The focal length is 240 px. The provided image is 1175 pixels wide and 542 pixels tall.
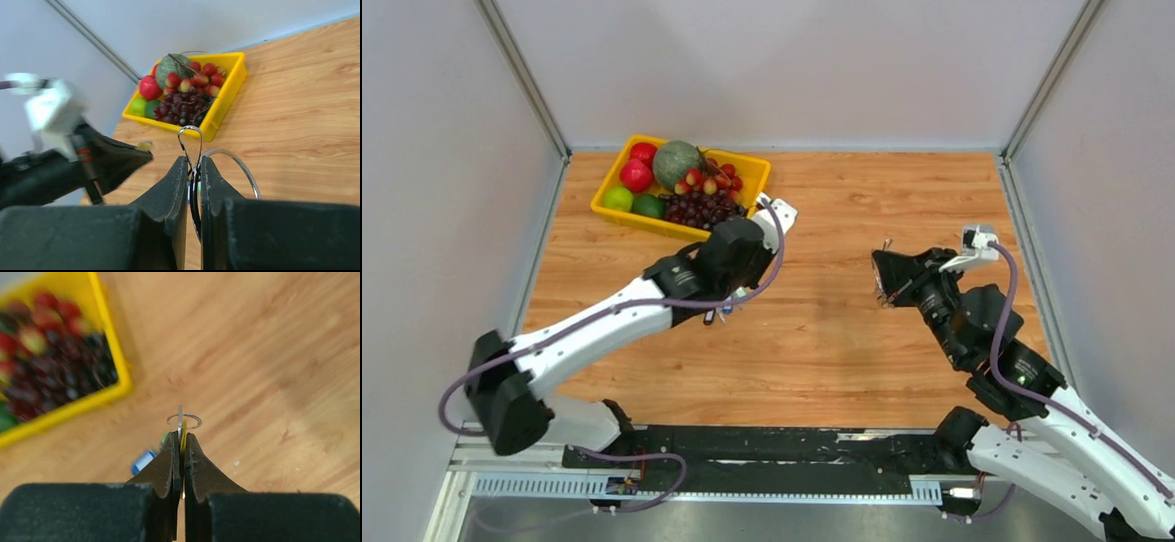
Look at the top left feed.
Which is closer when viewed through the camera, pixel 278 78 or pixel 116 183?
pixel 116 183

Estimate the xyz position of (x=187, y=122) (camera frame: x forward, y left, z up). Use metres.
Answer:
(0.608, -0.020, 0.032)

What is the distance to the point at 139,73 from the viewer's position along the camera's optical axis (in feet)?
3.366

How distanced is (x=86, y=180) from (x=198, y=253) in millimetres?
282

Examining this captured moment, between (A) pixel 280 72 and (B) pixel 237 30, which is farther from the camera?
(B) pixel 237 30

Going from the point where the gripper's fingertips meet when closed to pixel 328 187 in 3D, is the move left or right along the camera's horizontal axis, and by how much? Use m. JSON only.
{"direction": "right", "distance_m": 0.237}

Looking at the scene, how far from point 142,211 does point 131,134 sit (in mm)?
797

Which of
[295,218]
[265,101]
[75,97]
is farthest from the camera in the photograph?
[265,101]

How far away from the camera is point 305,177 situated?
0.404 metres

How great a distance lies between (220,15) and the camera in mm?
661

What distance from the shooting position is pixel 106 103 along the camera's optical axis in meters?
0.946

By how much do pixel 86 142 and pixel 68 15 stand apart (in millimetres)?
765

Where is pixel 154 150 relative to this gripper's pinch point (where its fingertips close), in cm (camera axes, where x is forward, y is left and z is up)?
(55.0, 7.3, -2.7)

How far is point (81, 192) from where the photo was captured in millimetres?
841

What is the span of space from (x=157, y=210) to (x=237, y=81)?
0.570m

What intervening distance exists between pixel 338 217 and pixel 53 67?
92.9 centimetres

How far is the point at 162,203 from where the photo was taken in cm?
7.8

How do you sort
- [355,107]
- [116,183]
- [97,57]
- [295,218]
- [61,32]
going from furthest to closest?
[97,57], [61,32], [355,107], [116,183], [295,218]

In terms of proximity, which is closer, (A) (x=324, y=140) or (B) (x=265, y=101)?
(A) (x=324, y=140)

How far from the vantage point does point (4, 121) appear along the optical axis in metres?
0.712

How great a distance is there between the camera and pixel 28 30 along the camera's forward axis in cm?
76.9

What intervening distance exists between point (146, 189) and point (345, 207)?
62.7 centimetres

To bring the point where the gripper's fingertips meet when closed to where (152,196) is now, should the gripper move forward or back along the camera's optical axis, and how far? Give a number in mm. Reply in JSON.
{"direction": "back", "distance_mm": 63}

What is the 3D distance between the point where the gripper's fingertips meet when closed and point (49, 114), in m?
0.141

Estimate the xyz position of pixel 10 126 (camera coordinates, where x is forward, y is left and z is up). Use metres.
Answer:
(0.723, 0.490, 0.025)

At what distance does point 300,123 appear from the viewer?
0.462 m

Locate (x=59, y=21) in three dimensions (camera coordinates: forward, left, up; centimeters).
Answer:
(83.7, 40.8, 38.7)
